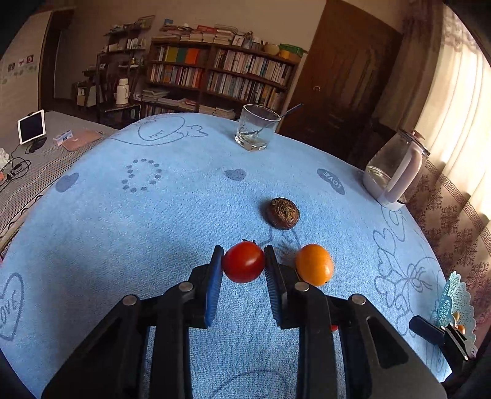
[request] Is it false that the kettle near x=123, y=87 sits right of the photo's centre?
[reply] yes
[request] Would the kettle be left of centre in a horizontally flipped copy of this image?
[reply] no
[request] If the camera fired its flash, would the kettle catch more of that light than the red tomato near x=242, y=263?
[reply] no
